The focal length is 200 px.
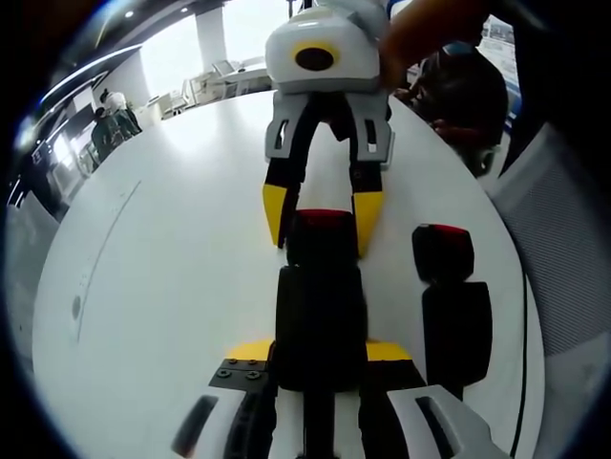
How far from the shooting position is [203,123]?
36.0cm

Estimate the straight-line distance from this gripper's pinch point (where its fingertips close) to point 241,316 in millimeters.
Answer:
62

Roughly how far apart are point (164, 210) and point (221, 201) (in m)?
0.087

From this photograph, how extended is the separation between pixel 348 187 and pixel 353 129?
0.077 meters

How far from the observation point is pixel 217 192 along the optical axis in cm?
21.0

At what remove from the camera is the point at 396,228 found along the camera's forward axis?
0.177 metres

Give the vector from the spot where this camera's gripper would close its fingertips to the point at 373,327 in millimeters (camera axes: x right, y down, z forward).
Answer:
(37, -1, 14)

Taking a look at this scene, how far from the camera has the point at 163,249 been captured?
0.168 meters

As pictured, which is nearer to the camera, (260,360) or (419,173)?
(260,360)

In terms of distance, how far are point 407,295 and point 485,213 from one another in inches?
6.89

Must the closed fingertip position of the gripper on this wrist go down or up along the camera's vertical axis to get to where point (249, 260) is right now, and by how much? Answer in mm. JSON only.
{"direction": "up", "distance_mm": 46}

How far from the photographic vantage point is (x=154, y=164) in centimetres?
27.5

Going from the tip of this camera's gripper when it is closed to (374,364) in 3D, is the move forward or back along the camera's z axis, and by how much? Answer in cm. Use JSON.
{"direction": "back", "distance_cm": 3.8}

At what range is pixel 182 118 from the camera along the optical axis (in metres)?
0.436

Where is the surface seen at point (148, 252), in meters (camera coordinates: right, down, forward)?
(-0.183, 0.008, 0.166)

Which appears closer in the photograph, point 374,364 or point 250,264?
point 374,364

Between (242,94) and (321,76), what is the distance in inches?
88.92

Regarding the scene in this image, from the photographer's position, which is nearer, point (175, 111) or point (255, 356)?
point (255, 356)

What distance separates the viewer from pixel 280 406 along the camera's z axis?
10.0 cm

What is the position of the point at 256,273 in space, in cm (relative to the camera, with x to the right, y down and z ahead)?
(-4.7, 2.3, 15.4)

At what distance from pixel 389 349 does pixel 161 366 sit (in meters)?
0.170

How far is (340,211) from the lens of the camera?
0.152m

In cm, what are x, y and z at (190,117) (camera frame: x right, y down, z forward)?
(-36.7, -37.6, 42.2)

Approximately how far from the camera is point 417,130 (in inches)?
12.16

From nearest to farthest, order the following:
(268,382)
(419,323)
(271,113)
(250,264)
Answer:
(268,382) < (419,323) < (250,264) < (271,113)

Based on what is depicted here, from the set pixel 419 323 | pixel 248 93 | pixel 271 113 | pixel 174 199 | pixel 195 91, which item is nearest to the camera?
pixel 419 323

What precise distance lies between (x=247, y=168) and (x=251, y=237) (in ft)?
0.365
